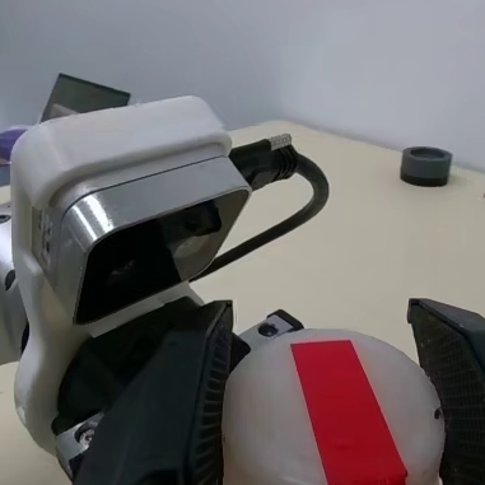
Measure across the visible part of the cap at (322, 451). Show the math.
Physical size ≈ 3.4 cm
Edges: (224, 451), (441, 451)
Size in the image = 441 - 224 = 217 px
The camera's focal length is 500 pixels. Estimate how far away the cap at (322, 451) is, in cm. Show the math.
Depth = focal length * physical size / size in the image = 500 * 3.4 / 217 = 7.8 cm
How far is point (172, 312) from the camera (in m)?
0.161
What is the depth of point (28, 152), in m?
0.102
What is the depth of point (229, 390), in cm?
8.6
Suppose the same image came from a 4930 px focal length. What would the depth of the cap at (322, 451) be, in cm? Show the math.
Depth = focal length * physical size / size in the image = 4930 * 3.4 / 217 = 77.2 cm
